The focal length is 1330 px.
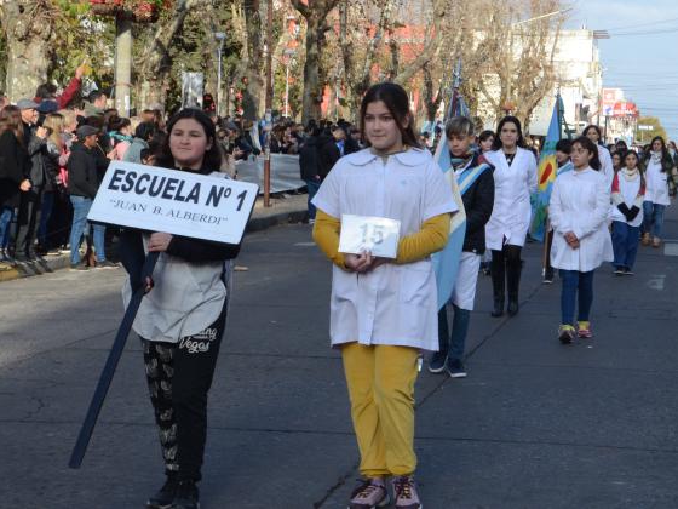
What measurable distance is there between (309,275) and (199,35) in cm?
3799

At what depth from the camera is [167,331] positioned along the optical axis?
536 centimetres

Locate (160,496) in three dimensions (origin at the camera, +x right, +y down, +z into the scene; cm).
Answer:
(-73, 99, 550)

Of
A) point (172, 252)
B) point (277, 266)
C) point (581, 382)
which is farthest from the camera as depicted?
point (277, 266)

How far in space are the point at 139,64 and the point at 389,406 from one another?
24.9 m

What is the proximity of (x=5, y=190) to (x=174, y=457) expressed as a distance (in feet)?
33.6

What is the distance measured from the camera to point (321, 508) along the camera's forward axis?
5686 millimetres

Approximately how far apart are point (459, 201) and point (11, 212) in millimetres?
10335

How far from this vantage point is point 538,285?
1498 centimetres

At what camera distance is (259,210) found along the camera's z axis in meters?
26.6

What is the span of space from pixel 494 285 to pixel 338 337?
6825mm

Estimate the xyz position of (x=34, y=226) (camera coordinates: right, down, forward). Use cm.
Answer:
(-363, -34, 1601)

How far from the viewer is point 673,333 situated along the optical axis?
11314 mm

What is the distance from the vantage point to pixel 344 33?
42.2 metres

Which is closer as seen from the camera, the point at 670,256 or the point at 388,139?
the point at 388,139

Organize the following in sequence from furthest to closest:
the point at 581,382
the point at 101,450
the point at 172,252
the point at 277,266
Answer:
the point at 277,266 > the point at 581,382 > the point at 101,450 > the point at 172,252

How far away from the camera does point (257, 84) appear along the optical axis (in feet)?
121

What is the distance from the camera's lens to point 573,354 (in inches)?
397

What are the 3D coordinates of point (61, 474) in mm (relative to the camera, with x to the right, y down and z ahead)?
(-1280, 1013, 6181)

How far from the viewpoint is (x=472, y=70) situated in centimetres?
6413

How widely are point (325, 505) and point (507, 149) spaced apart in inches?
267

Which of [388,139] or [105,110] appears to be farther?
[105,110]

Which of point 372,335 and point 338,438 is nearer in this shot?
point 372,335
